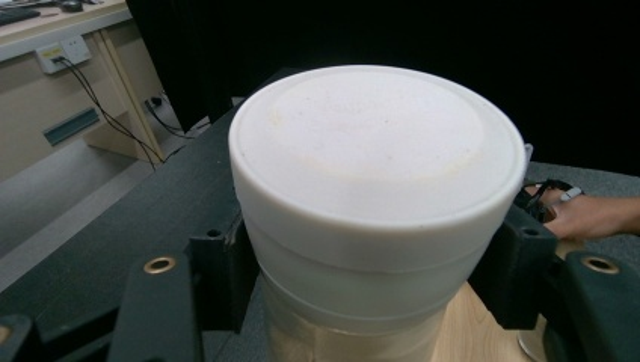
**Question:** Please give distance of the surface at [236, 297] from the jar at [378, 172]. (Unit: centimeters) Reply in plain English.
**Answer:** Just about 4.6 centimetres.

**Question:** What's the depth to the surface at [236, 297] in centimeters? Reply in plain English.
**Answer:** I'd say 7.9 centimetres.

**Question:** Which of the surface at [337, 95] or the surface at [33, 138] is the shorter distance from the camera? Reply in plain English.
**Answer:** The surface at [337, 95] is nearer the lens.

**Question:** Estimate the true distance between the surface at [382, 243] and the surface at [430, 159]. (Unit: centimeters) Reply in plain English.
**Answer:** That's roughly 2.1 centimetres.

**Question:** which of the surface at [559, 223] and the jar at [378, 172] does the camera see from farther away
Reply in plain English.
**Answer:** I think the surface at [559, 223].

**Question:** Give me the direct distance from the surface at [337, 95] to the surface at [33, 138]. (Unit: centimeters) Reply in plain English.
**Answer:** About 150.1 centimetres.

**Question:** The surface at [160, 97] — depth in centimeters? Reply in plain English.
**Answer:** It's 217.0 centimetres away.

